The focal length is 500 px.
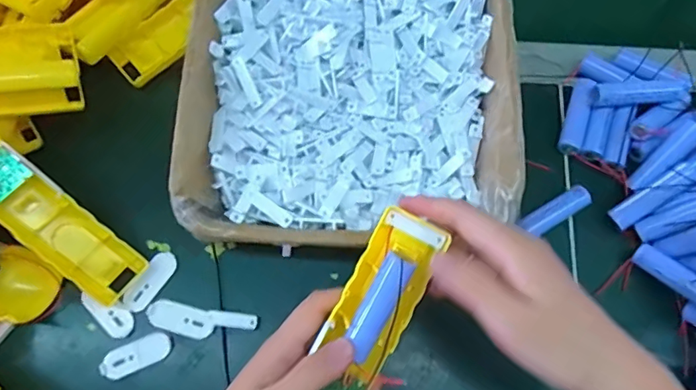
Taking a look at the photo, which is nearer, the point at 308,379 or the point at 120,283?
the point at 308,379

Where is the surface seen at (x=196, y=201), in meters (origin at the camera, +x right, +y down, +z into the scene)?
(-0.100, 0.005, 0.334)

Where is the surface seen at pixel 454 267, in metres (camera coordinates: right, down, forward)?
(0.056, 0.038, 0.264)

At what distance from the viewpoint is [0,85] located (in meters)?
0.35

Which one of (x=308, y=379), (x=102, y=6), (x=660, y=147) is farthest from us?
(x=102, y=6)

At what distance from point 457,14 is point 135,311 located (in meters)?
0.33

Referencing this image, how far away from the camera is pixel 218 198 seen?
1.175 ft

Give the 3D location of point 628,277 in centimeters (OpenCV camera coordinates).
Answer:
(21.4, 6.3, 37.7)

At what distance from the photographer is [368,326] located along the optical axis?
0.28 meters

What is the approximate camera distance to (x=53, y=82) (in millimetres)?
371

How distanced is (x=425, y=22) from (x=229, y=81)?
0.15m

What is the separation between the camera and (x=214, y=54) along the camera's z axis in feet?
1.20

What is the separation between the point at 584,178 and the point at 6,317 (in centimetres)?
44.7

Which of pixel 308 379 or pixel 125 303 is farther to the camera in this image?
pixel 125 303

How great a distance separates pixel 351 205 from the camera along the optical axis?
347mm

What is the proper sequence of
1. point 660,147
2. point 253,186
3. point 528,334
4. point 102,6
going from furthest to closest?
1. point 102,6
2. point 660,147
3. point 253,186
4. point 528,334

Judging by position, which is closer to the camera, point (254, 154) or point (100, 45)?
point (254, 154)

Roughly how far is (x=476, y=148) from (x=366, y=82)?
0.10 meters

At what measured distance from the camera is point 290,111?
0.36 metres

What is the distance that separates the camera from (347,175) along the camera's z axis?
356mm

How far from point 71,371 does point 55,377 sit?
0.01m

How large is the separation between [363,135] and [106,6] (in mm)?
246

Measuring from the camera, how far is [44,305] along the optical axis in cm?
37.3
